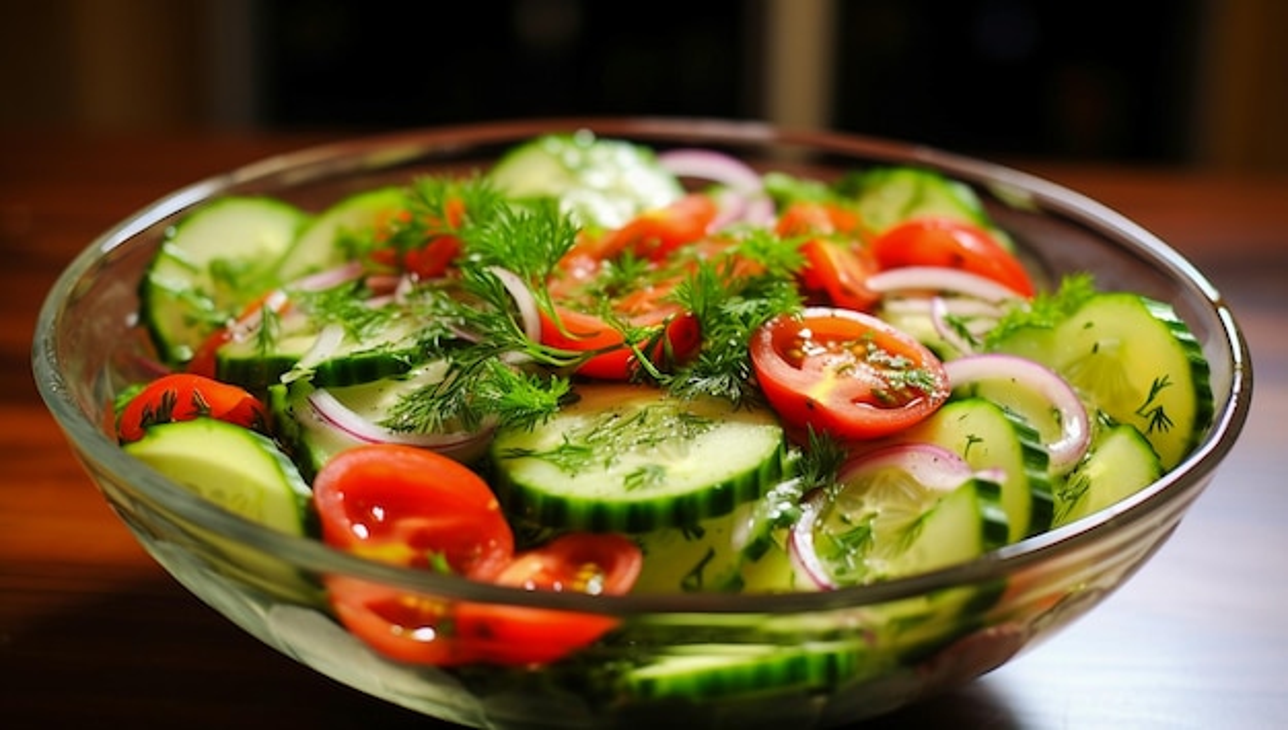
How far off is the cucumber slice near (636,461) from whoever took this picture? Answer in cm. Answer in JSON.

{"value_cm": 37.5}

How long is the red tomato slice near (412,511), measured along its longest visible side? Answer in cm. Answer in JSON.

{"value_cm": 3.1}

What's the range from the camera to the dill sprig near (735,315)? Answer in cm. Answer in JSON.

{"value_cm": 40.9}

